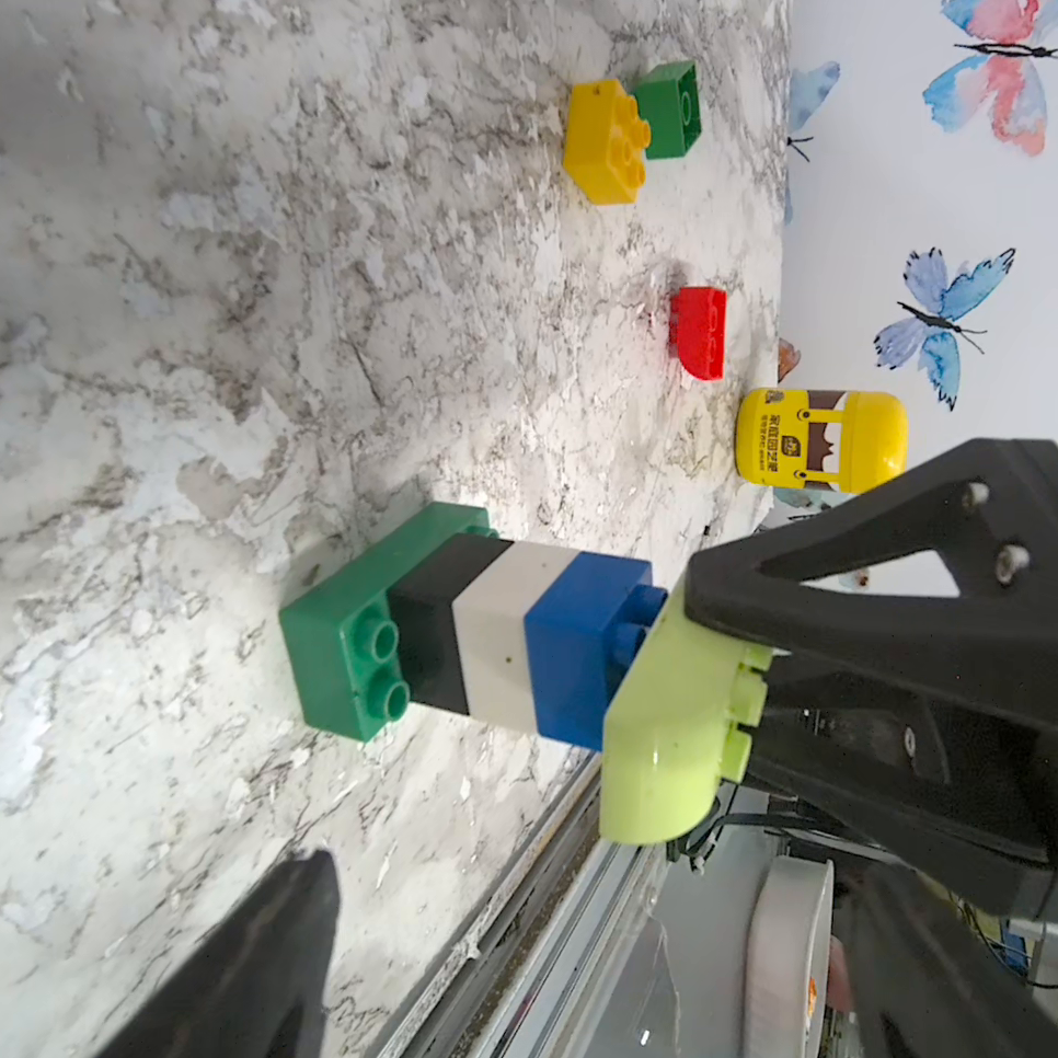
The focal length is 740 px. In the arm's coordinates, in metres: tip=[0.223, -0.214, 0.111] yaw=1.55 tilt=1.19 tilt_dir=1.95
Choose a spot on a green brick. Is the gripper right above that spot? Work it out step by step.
Green brick: at (338, 621)
Spot straight below the gripper: (89, 746)
Gap right in the picture ≈ 0.045 m
Gap up in the picture ≈ 0.012 m
Picture right, in the arm's axes = (cos(yaw), sin(yaw)) = (cos(1.55), sin(1.55)) = (0.021, 1.000)
Picture up, in the arm's axes = (-sin(yaw), cos(yaw)) = (-1.000, 0.021)
Move = gap right * picture right + gap up * picture up = 0.045 * (0.021, 1.000) + 0.012 * (-1.000, 0.021) = (-0.011, 0.045) m
Target = tip + move = (0.223, -0.214) + (-0.011, 0.045) = (0.212, -0.169) m
Length of the move = sqrt((-0.011)^2 + 0.045^2) = 0.046 m
Lined up (within 0.02 m)? 0.046 >= 0.02, so no
